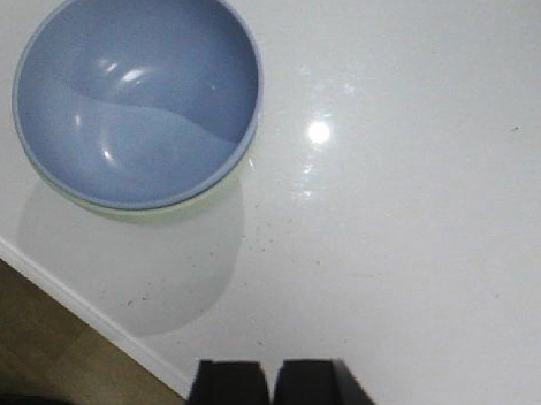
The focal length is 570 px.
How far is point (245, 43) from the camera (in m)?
0.309
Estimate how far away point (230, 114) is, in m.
0.336
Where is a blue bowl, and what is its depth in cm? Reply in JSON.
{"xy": [138, 82], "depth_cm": 35.6}
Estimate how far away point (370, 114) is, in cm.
38.5
